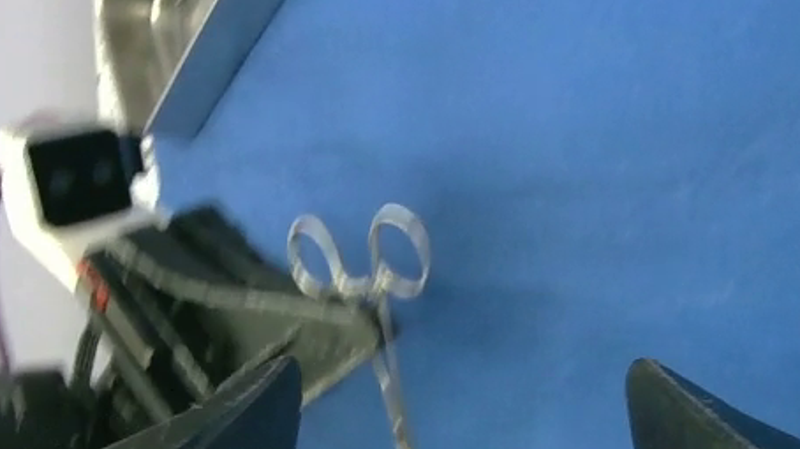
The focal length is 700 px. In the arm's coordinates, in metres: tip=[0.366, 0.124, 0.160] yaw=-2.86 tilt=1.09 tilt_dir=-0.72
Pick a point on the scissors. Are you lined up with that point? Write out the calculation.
Scissors: at (399, 414)
Where the gripper would land, going straight down: (743, 329)
Error right in the image ≈ -0.193 m
Error up in the image ≈ -0.061 m
Image right, in the arm's axes = (cos(yaw), sin(yaw)) = (cos(-2.86), sin(-2.86)) = (-0.961, -0.278)
Image up, in the arm's axes = (-sin(yaw), cos(yaw)) = (0.278, -0.961)
Move = error right × image right + error up × image up = -0.193 × (-0.961, -0.278) + (-0.061) × (0.278, -0.961) = (0.169, 0.112) m
Goal = tip + move = (0.366, 0.124) + (0.169, 0.112) = (0.535, 0.236) m
Distance to move = √(0.169² + 0.112²) = 0.203 m
Lined up (within 0.02 m)? 0.203 ≥ 0.02, so no
